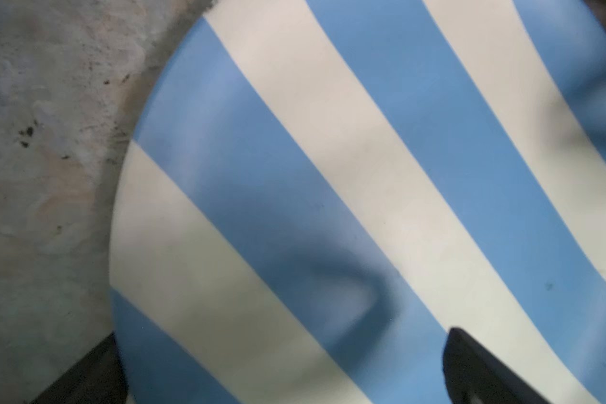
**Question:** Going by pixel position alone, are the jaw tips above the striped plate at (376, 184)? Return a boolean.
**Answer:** false

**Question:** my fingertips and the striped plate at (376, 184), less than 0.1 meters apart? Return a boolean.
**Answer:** true

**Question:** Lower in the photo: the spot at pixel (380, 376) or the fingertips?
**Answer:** the spot at pixel (380, 376)

